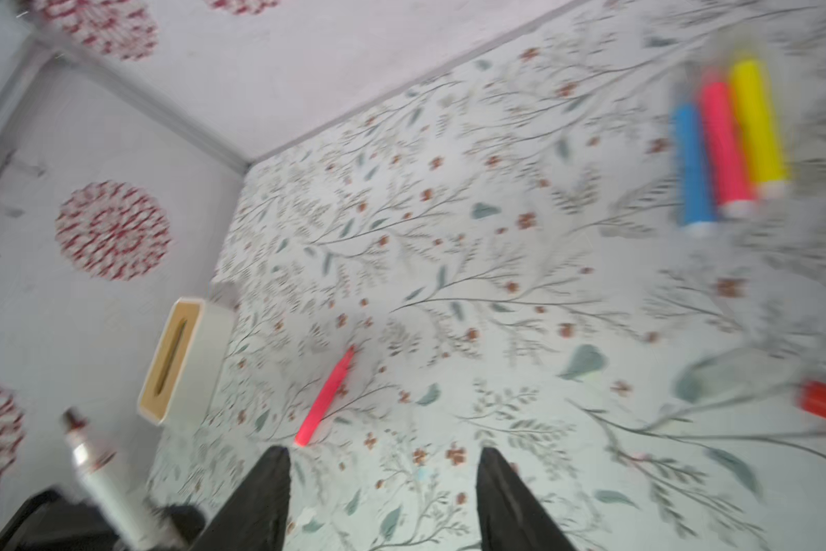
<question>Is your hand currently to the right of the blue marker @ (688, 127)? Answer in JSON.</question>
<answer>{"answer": false}</answer>
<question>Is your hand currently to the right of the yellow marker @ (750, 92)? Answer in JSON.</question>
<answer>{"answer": false}</answer>
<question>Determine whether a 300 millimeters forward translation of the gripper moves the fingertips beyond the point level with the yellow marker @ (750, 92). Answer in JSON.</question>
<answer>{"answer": true}</answer>
